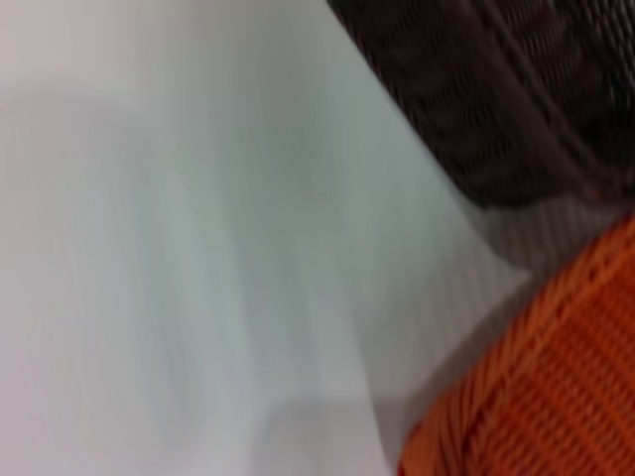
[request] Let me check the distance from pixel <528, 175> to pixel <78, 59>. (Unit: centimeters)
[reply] About 21.4 centimeters.
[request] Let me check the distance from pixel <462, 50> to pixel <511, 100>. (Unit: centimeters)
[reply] About 3.6 centimeters.
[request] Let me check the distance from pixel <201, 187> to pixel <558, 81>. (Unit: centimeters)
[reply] About 23.8 centimeters.
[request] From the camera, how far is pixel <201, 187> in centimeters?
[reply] About 28.5 centimeters.
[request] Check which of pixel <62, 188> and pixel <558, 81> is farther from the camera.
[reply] Pixel <558, 81>.
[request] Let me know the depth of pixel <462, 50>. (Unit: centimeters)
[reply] About 26.2 centimeters.
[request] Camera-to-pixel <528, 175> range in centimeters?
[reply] About 28.4 centimeters.
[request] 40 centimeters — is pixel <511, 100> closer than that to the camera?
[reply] Yes.
